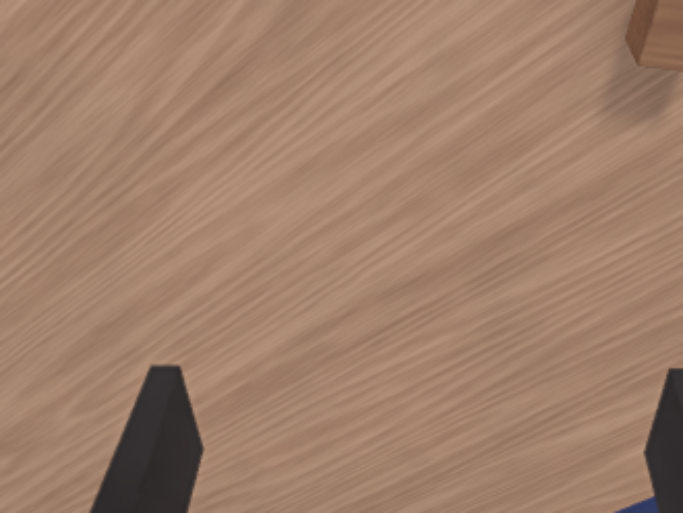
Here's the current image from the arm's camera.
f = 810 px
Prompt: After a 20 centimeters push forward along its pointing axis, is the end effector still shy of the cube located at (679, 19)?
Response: No

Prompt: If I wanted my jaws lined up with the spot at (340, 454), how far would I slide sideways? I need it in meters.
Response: left by 0.042

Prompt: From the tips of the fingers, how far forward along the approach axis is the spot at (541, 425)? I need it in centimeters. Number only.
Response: 16.7

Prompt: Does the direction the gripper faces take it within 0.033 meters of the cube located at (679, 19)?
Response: No

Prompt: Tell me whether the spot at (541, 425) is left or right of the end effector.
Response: right

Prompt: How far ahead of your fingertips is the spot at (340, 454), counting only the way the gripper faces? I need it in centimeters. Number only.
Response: 16.6

